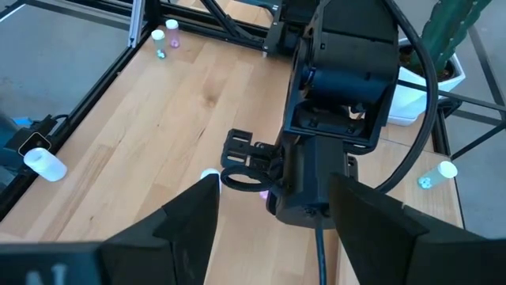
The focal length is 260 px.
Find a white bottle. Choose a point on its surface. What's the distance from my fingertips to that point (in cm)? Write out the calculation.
Where the fingertips would meet: pixel (277, 183), depth ~ 10.9 cm
White bottle: pixel (44, 163), depth ~ 39.8 cm
Forward = object depth - fingertip depth = 39.8 - 10.9 = 28.9 cm
Right of the fingertips ~ -33.7 cm
Down from the fingertips ~ 1.9 cm
Distance = sqrt(forward**2 + right**2 + down**2) = sqrt(28.9**2 + (-33.7)**2 + 1.9**2) = 44.4 cm
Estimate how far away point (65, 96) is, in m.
1.556
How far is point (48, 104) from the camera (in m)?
1.513
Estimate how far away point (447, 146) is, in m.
0.527
